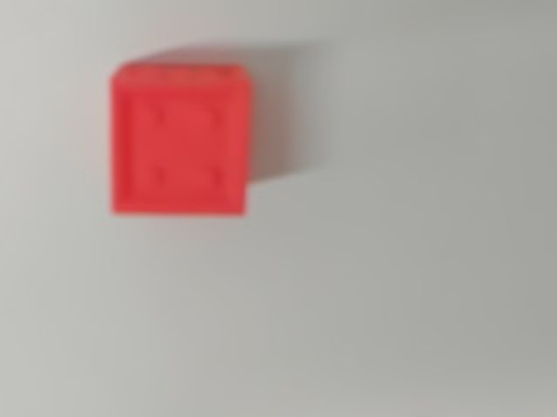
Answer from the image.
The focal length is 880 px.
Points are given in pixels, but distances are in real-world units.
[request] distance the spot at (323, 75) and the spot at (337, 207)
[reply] 60mm.
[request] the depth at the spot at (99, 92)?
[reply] 381mm.
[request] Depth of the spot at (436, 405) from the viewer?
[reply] 432mm.
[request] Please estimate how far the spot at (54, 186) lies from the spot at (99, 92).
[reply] 47mm.
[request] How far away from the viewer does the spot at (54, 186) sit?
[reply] 389mm.
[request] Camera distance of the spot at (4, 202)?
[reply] 388mm.
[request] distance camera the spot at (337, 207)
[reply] 404mm.
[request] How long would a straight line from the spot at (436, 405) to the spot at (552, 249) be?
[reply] 91mm.
